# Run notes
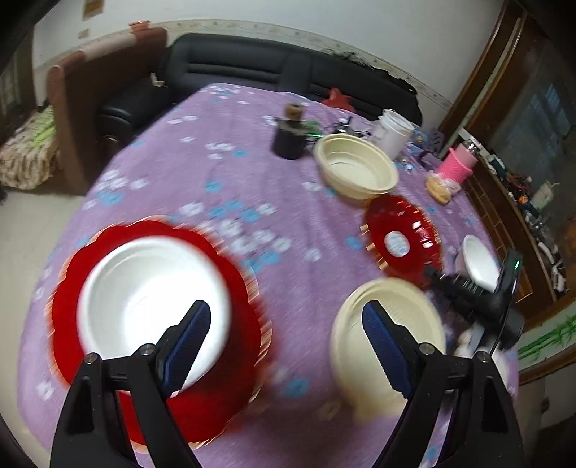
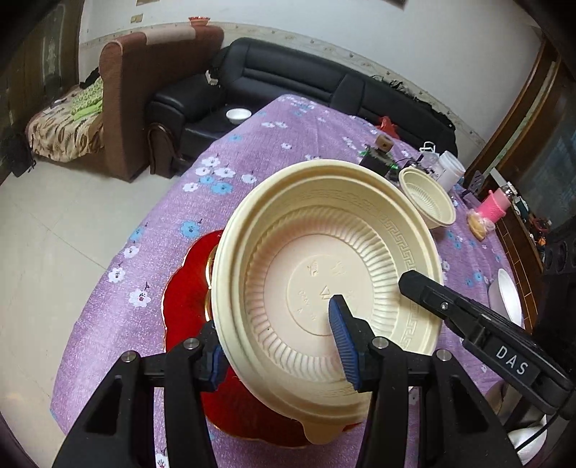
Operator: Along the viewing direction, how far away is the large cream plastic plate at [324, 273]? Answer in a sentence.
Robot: The range from the camera to the large cream plastic plate at [324, 273] is 143 mm.
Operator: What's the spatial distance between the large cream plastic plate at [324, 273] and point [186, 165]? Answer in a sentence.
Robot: The Euclidean distance from the large cream plastic plate at [324, 273] to point [186, 165] measures 1247 mm.
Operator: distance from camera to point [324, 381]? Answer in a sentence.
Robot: Looking through the camera, point [324, 381] is about 105 mm away.
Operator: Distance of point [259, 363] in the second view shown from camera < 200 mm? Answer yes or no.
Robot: yes
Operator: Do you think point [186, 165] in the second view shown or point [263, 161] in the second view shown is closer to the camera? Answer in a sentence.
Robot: For point [186, 165] in the second view shown versus point [263, 161] in the second view shown, closer to the camera is point [263, 161] in the second view shown.
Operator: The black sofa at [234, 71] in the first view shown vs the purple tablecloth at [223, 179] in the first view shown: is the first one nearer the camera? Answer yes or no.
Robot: no
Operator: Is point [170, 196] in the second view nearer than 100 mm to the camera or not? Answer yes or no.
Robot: no
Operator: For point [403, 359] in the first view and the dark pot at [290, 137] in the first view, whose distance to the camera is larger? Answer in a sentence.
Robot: Between point [403, 359] in the first view and the dark pot at [290, 137] in the first view, the more distant from the lens is the dark pot at [290, 137] in the first view.
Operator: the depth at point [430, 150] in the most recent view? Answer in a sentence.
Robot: Relative to the camera, point [430, 150] in the most recent view sits at a depth of 1210 mm.
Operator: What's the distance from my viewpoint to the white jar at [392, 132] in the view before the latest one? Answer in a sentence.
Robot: Measured from the camera, the white jar at [392, 132] in the view before the latest one is 440 mm away.
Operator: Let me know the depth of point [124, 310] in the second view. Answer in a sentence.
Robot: Point [124, 310] in the second view has a depth from the camera of 153 mm.
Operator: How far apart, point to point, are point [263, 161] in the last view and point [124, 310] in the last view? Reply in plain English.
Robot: Straight-line distance, point [263, 161] in the last view to point [124, 310] in the last view: 278 mm.
